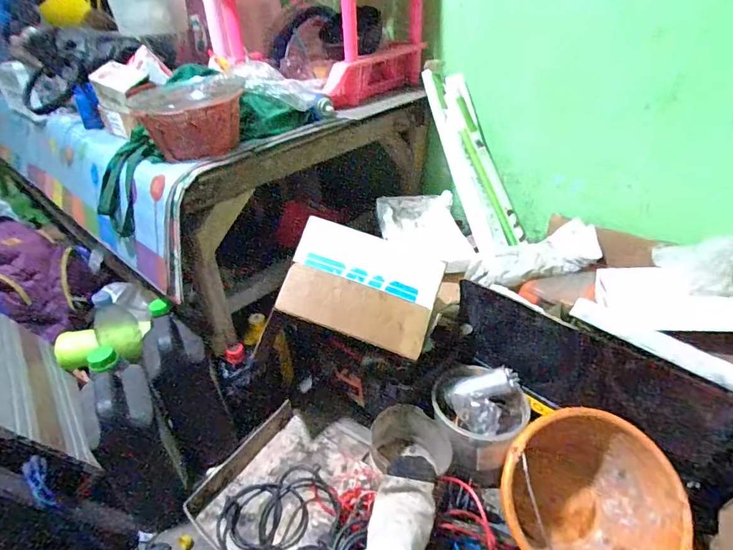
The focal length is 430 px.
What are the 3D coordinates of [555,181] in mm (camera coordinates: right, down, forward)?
(429, -216, 1038)

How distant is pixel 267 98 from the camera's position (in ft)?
2.74

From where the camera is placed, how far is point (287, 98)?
82.2 centimetres

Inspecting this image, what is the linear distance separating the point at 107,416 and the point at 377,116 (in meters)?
0.84

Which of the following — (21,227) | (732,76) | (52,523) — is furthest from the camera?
(21,227)

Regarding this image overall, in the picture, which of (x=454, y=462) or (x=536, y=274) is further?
(x=536, y=274)

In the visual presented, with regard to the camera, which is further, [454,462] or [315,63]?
[315,63]

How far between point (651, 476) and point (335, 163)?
0.82 meters

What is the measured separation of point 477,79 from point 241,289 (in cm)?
74.4

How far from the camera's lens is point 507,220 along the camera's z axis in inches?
40.49

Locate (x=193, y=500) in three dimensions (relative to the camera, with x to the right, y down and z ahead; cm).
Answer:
(-34.2, 44.3, 80.6)

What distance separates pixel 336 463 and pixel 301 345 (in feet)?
0.88

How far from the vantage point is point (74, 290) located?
110.3 centimetres

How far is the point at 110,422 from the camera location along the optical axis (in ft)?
2.31

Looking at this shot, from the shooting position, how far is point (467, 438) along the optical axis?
821 millimetres

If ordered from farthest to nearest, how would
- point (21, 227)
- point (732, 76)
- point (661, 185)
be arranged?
point (21, 227), point (661, 185), point (732, 76)

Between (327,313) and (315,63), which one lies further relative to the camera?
(315,63)

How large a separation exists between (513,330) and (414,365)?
20.5cm

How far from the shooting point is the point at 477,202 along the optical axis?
1024 mm

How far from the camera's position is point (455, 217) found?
1125mm

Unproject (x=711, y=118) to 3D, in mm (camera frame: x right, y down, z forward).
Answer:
(601, -276, 823)

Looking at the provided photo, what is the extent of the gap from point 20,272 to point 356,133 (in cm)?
94.5

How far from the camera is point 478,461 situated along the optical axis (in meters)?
0.79
